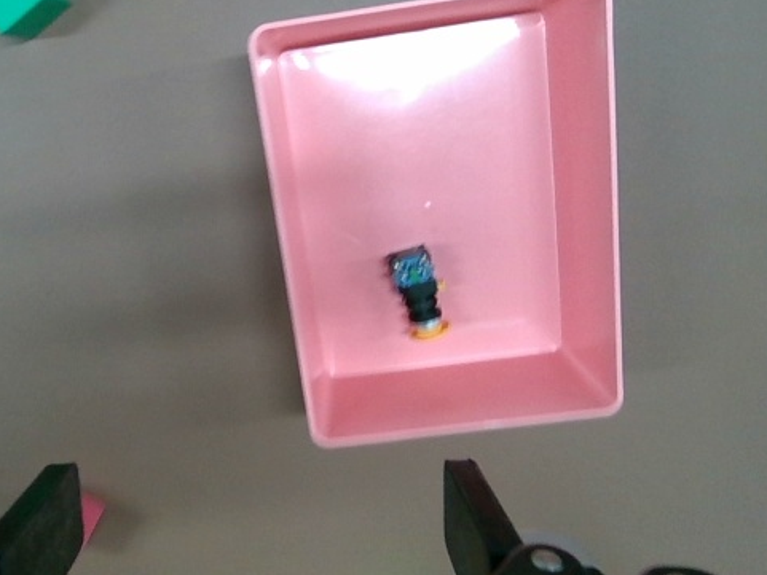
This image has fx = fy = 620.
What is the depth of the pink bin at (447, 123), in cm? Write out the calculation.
Real span ≈ 32.6 cm
Edges: (426, 0), (493, 427)
Span in pixels = sqrt((493 - 426)^2 + (427 - 0)^2) = 432 px
Depth = focal length * real span / span in pixels = 620 * 32.6 / 432 = 46.8 cm
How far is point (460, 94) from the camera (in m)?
0.510
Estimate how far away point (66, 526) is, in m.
0.140
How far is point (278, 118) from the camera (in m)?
0.493
